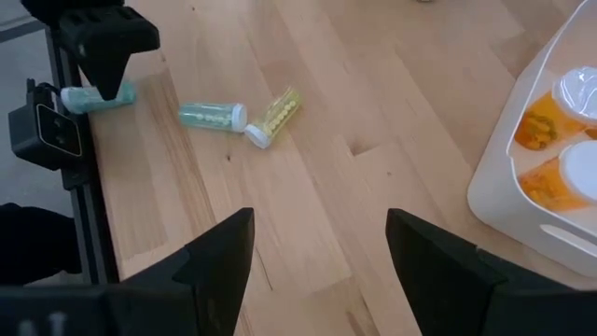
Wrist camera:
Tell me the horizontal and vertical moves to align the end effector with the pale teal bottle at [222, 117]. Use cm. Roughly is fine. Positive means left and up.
[+8, +0]
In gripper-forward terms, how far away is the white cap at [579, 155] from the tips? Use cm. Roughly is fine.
10
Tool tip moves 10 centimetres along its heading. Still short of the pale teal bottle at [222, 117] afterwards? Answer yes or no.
yes
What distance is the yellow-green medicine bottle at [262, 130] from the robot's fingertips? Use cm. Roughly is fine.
18
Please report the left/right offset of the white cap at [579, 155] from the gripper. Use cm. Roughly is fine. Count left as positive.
-19
